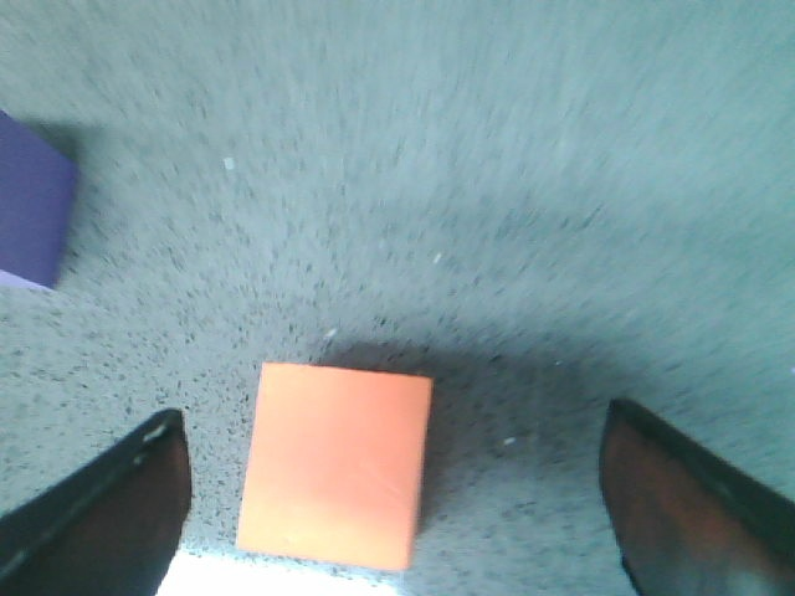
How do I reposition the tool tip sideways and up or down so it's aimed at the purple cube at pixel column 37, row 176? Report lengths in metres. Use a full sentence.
Move 0.153 m left and 0.022 m up to align with the purple cube at pixel column 37, row 176.

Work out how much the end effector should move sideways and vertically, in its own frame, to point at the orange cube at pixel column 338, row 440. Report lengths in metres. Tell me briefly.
You'd move 0.022 m left and 0.050 m down.

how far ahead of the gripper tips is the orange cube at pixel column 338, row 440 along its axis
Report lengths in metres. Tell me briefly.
Something like 0.075 m.

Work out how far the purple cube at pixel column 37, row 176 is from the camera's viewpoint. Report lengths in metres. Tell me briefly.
I'd say 0.259 m.

